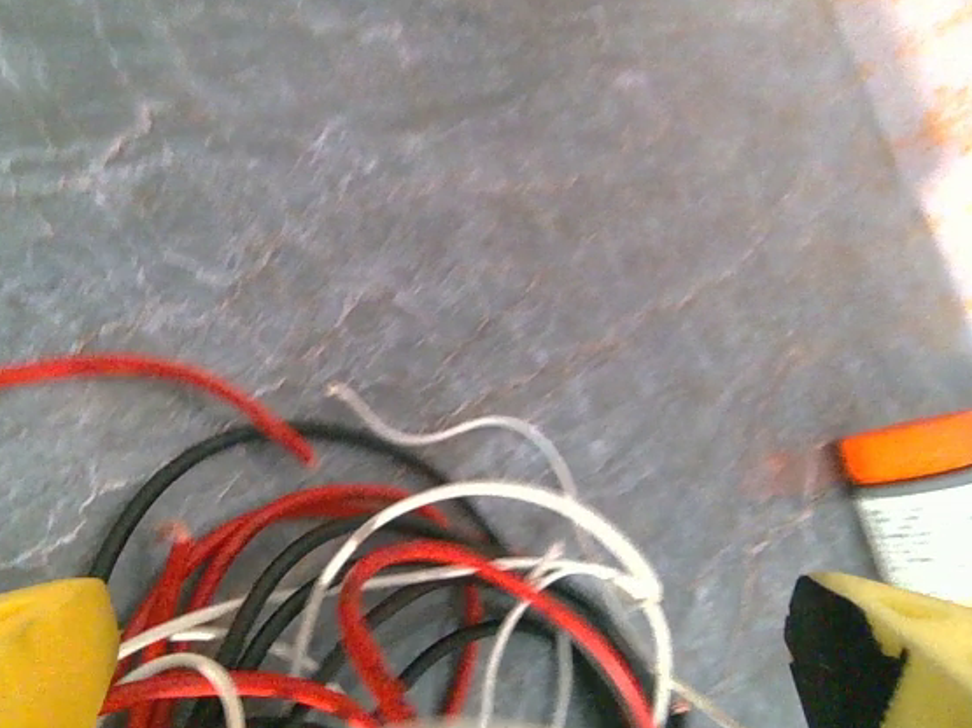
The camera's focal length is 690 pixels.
**For alignment with the orange-edged label, would you move the gripper left or right?**
right

**Compute the distance along the gripper's forward axis from the finger tips to the orange-edged label.**
around 0.158 m

